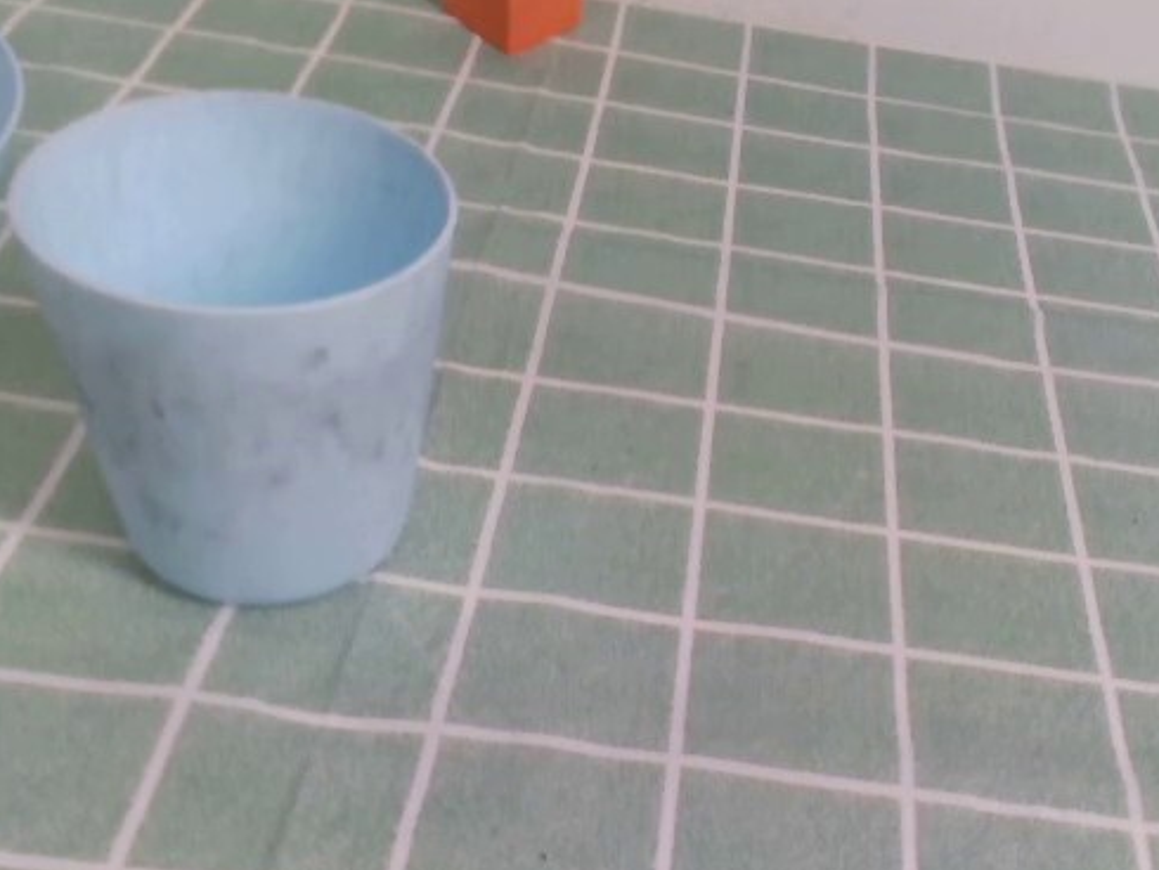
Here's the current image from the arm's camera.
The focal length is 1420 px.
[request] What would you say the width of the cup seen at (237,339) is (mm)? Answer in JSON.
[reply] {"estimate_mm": 73}
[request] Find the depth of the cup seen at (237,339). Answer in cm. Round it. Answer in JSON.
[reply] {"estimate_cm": 26}
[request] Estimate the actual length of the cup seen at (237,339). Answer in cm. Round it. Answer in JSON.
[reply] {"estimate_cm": 11}
